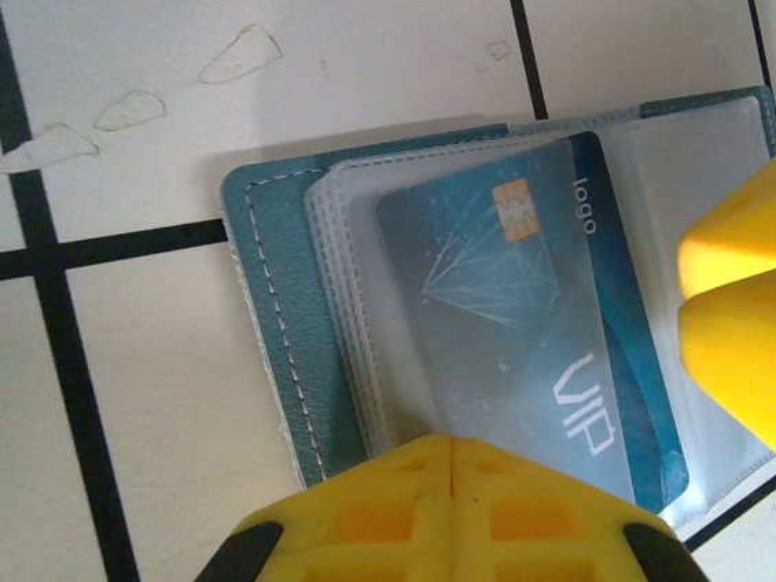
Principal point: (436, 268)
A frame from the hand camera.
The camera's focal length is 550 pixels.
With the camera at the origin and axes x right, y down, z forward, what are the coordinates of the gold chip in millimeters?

(14, -11, 104)

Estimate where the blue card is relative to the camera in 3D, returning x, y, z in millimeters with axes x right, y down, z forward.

(14, 12, 103)

